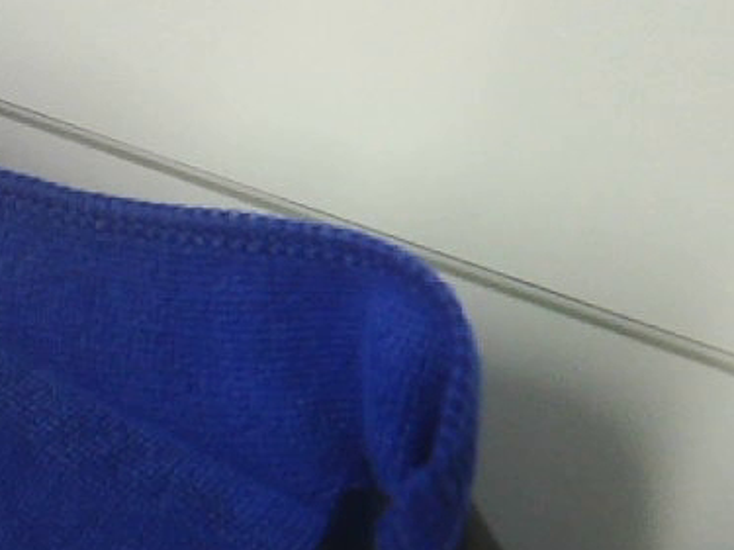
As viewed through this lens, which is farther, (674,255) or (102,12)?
(102,12)

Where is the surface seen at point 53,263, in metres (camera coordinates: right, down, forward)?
(-0.055, -0.002, 0.174)

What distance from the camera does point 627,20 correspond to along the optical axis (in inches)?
7.21

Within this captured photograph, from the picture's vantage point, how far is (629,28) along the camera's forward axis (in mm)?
182

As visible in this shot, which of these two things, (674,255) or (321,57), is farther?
(321,57)

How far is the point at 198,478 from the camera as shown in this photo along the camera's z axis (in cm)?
16.0

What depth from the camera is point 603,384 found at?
15.1 cm

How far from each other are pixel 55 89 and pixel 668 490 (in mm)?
151

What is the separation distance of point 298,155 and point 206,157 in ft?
0.064

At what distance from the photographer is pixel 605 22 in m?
0.185

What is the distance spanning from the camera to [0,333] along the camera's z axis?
0.183 meters

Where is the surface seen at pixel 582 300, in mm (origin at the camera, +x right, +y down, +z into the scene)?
(35, 4, 159)

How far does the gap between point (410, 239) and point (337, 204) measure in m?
0.017

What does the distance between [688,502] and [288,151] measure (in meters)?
0.098

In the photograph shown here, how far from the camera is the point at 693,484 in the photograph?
0.140 meters

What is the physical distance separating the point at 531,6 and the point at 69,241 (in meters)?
0.097

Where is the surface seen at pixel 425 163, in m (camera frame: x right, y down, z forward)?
(0.011, -0.020, 0.180)

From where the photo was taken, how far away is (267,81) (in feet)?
0.656

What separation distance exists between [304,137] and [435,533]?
10.5 centimetres

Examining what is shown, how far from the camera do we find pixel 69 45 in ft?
0.724

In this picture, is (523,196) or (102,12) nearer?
(523,196)
